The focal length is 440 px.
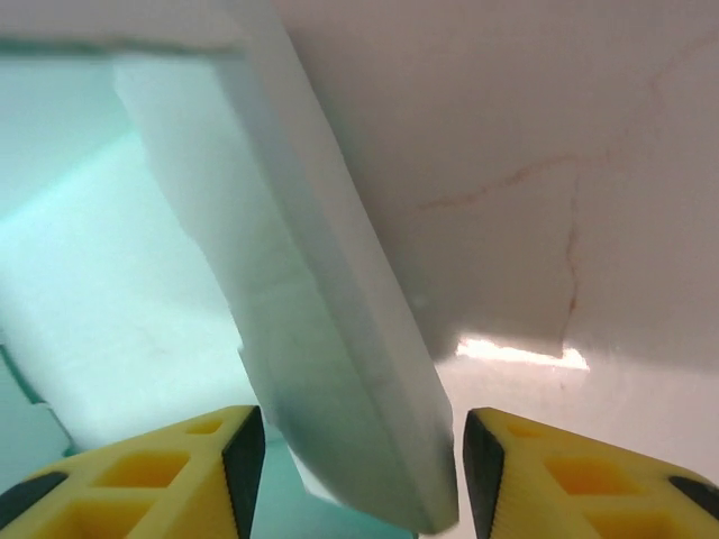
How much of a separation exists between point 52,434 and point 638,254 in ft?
0.654

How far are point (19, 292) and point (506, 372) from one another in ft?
0.524

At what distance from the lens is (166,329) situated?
0.138m

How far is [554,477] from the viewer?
0.068 meters

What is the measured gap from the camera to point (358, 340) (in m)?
0.082

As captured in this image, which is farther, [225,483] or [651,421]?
[651,421]

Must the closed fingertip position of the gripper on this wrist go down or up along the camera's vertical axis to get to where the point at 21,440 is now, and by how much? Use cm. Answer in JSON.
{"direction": "down", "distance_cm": 2.8}

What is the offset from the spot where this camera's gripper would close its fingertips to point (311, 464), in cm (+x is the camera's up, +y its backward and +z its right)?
(-1.2, -0.9, -1.2)

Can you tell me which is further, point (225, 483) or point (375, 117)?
point (375, 117)

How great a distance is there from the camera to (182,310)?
134 mm

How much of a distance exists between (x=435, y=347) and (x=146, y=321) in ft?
0.297

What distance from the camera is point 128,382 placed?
0.150 metres

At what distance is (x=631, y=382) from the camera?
0.356 ft

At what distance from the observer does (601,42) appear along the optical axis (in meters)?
0.088

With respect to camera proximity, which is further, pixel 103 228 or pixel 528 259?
pixel 103 228

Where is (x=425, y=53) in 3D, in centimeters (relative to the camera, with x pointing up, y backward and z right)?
(4.8, -9.7, 1.5)

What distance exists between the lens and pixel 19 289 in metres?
0.149

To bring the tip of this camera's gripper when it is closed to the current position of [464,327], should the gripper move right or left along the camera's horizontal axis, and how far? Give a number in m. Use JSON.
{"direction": "right", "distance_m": 0.027}

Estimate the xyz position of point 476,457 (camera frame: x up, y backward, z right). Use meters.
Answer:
(-0.036, -0.085, 0.023)

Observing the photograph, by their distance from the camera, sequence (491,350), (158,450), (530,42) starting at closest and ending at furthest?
(158,450) < (530,42) < (491,350)

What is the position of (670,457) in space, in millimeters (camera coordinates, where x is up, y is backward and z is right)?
(-48, -112, 80)

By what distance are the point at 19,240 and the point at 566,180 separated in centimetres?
16.3

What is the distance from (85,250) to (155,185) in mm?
37

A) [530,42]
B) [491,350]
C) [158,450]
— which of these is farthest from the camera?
[491,350]

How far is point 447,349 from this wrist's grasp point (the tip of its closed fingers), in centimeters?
3.6

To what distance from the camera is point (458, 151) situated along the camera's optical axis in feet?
0.334
